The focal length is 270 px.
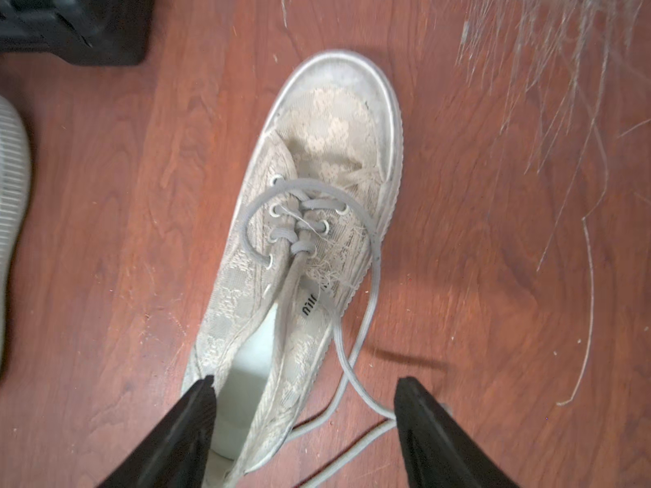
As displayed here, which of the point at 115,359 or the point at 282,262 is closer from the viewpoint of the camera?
the point at 282,262

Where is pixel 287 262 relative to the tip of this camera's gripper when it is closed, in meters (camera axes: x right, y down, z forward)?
(-0.014, -0.040, 0.046)

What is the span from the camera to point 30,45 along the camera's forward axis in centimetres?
19.0

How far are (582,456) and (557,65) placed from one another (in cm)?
24.4

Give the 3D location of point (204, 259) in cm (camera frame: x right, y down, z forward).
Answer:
(-9.5, 1.1, 20.7)

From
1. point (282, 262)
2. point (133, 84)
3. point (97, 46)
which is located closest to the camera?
point (282, 262)

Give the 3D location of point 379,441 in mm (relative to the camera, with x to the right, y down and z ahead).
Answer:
(37, 128, 196)

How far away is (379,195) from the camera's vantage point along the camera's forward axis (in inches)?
6.51

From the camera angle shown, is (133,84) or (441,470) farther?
(133,84)

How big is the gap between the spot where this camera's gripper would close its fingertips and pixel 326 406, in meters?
0.12

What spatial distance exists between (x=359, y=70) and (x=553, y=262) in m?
0.17

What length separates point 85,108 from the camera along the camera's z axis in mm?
218

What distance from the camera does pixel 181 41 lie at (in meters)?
0.21

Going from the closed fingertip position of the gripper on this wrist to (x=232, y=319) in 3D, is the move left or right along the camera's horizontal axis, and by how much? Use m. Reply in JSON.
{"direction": "left", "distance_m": 0.044}

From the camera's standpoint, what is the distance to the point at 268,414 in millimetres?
135

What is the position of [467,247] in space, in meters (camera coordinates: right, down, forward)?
(0.098, 0.002, 0.199)

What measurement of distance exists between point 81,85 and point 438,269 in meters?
0.32

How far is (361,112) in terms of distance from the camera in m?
0.17

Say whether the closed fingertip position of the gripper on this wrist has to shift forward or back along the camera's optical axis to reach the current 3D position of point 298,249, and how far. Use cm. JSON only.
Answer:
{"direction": "forward", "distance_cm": 4.8}

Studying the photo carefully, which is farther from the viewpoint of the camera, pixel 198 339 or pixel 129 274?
pixel 129 274

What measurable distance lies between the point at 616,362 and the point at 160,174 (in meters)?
0.34

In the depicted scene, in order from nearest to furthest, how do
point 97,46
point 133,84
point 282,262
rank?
point 282,262, point 97,46, point 133,84

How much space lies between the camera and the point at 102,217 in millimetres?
213

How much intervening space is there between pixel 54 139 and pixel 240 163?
17.0 cm

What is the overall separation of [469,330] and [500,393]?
0.04m

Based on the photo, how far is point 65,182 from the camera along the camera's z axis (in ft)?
0.71

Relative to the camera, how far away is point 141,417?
20.5cm
